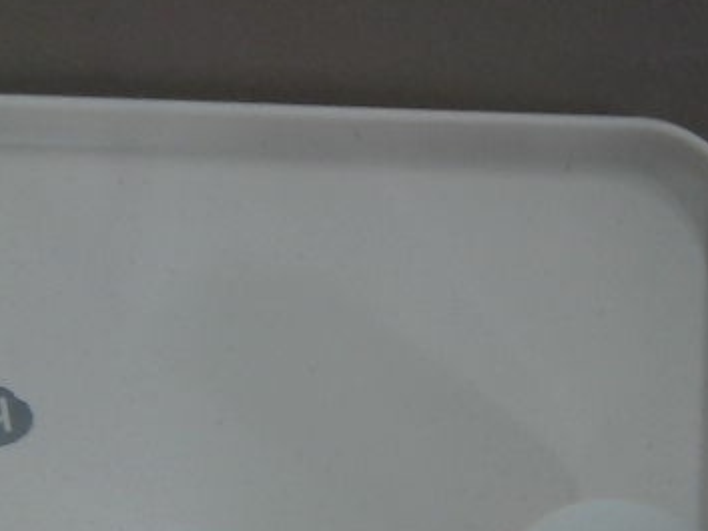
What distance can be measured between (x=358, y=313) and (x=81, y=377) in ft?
0.251

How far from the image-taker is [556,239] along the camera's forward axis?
0.837 feet

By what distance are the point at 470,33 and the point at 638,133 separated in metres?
0.054

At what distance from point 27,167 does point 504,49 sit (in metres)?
0.134

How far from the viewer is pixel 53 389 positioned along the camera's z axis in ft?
0.847

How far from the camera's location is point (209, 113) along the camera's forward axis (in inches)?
10.16

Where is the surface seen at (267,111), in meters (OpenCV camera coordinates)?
(-0.023, -0.042, 0.258)

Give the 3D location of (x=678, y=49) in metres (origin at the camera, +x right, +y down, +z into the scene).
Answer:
(0.091, -0.061, 0.257)

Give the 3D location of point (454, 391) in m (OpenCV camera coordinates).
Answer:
(0.028, 0.035, 0.254)

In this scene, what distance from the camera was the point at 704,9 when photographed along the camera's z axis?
0.257m

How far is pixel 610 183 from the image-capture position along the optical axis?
25.6 centimetres

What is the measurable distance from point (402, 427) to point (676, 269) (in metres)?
0.088

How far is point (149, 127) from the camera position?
259 millimetres

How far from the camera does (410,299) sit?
0.255 m

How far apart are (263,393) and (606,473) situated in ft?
0.319

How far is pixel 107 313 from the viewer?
259 millimetres

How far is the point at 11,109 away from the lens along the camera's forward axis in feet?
0.844
